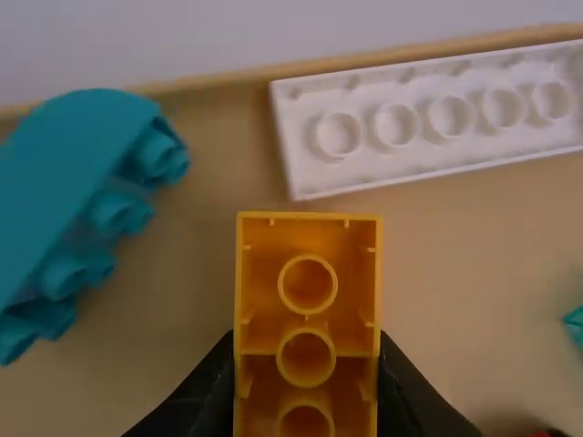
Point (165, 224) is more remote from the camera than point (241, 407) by 2 cm.
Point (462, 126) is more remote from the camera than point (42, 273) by 3 cm.
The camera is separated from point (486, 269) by 11 cm.
